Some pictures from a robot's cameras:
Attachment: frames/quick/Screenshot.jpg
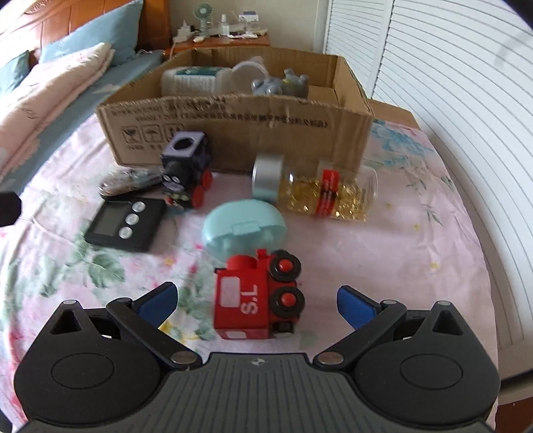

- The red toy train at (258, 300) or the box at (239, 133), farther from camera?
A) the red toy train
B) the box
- B)
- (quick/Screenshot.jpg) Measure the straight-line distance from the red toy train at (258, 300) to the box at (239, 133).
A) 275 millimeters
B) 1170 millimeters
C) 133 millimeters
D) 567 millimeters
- C)
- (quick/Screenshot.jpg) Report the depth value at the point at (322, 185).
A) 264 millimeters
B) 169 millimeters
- B)
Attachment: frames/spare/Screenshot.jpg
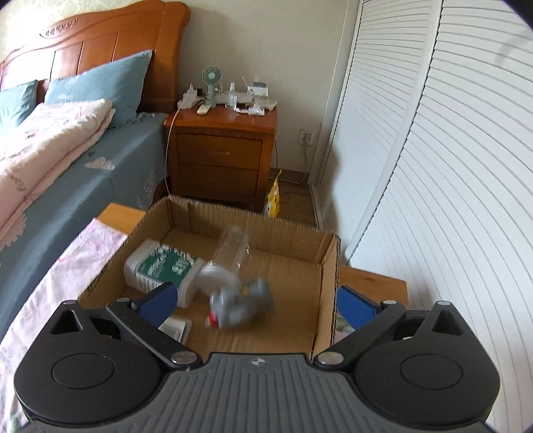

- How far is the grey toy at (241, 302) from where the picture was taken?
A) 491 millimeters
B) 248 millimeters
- B)
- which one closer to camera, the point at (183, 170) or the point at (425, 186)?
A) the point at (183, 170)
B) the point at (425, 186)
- B)
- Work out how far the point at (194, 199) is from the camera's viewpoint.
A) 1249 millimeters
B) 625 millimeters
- A)
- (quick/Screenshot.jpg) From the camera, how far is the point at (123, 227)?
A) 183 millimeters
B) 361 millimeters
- A)
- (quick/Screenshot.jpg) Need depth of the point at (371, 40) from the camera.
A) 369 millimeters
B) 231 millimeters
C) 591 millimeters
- C)
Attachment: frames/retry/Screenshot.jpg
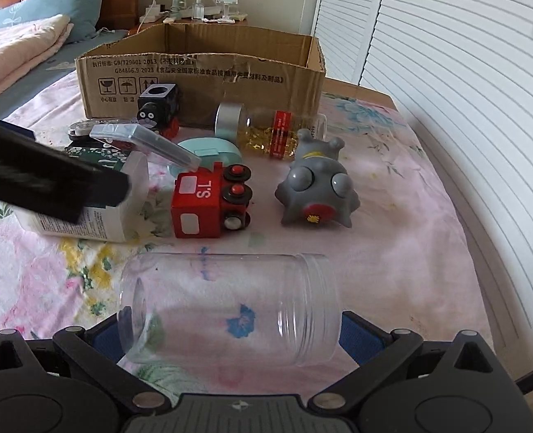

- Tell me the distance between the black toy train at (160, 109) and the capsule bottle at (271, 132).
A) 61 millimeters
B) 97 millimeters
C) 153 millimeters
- B)
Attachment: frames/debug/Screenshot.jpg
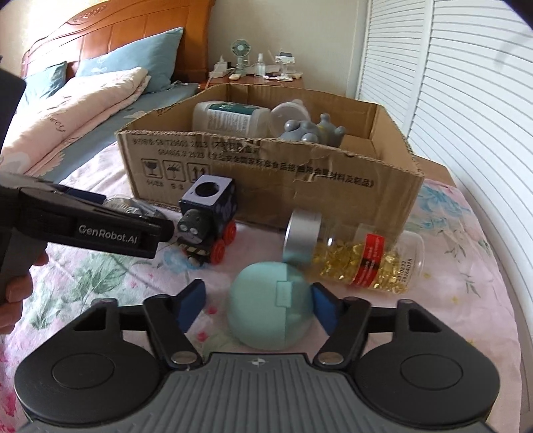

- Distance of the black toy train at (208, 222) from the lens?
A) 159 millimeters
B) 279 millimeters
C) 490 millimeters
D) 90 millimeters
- A)
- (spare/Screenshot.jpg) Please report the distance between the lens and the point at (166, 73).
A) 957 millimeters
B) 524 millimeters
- A)
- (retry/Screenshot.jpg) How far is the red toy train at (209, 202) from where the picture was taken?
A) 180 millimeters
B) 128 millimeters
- A)
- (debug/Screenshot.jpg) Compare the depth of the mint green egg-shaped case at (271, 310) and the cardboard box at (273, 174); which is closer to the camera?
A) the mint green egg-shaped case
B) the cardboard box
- A)
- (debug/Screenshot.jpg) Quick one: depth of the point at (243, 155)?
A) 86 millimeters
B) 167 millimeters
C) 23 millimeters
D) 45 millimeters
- B)
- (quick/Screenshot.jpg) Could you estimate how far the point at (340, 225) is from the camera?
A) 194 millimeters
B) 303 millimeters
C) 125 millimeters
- A)
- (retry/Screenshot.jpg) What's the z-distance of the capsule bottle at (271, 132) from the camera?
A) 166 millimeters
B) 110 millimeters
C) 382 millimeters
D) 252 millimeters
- D)
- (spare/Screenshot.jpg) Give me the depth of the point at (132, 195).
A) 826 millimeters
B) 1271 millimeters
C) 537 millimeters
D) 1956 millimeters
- A)
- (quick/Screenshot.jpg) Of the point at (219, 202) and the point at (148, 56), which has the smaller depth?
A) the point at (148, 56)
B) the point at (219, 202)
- B)
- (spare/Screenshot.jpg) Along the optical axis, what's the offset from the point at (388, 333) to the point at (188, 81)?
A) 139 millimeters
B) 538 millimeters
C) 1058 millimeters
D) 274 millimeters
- C)
